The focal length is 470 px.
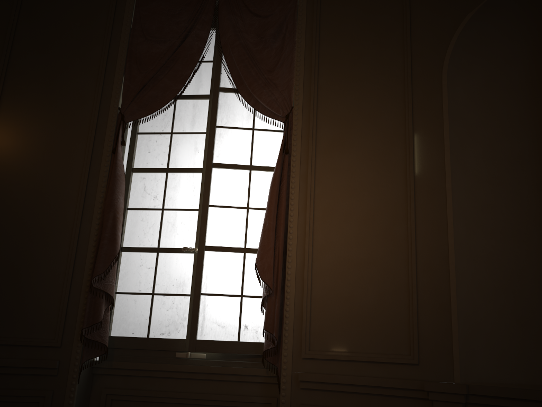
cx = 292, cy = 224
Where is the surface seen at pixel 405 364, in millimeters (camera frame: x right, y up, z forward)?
(622, -771, 2594)

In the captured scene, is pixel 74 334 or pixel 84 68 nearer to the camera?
pixel 74 334

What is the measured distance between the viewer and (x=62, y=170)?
3.30 metres

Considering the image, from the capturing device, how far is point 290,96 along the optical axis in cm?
337

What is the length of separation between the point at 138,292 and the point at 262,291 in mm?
910

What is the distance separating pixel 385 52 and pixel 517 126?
0.98 meters

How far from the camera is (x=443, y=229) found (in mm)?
2661

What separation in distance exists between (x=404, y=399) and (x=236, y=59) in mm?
2595

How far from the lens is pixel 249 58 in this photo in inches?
139

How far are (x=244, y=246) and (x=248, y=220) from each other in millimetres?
193

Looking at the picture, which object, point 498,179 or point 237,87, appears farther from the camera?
point 237,87

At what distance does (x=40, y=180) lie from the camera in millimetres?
3251

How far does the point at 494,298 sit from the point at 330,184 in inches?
47.4

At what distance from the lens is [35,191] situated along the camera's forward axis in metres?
3.23

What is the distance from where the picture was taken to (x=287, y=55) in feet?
11.3

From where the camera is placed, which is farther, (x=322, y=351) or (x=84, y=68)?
(x=84, y=68)

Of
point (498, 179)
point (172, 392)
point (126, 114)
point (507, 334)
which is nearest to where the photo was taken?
point (507, 334)

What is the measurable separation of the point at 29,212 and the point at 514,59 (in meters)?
3.36

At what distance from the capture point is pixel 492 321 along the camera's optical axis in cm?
265

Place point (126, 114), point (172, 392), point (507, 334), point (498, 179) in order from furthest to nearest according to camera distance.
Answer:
1. point (126, 114)
2. point (172, 392)
3. point (498, 179)
4. point (507, 334)

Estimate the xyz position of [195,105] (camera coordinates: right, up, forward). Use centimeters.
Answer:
(-77, 95, 372)

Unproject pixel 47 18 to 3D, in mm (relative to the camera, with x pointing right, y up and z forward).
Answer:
(-1849, 1558, 3538)

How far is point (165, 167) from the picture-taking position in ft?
11.8
